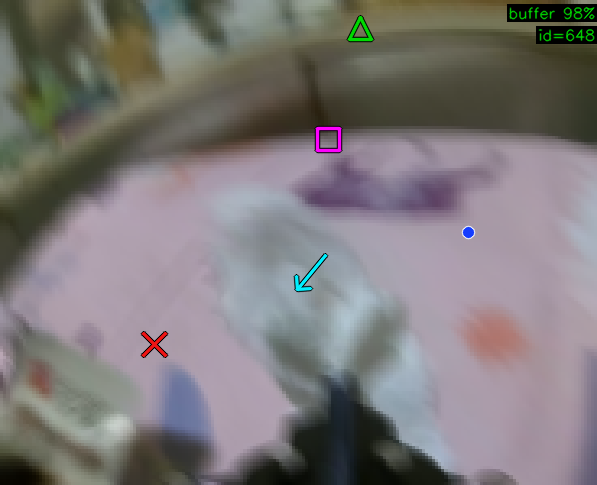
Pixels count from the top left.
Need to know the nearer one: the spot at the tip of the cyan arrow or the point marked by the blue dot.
spot at the tip of the cyan arrow
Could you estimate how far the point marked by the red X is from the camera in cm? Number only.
20.9
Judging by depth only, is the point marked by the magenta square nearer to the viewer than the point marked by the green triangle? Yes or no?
yes
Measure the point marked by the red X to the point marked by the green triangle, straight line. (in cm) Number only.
48.2
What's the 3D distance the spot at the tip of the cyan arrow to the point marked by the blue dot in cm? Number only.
12.1
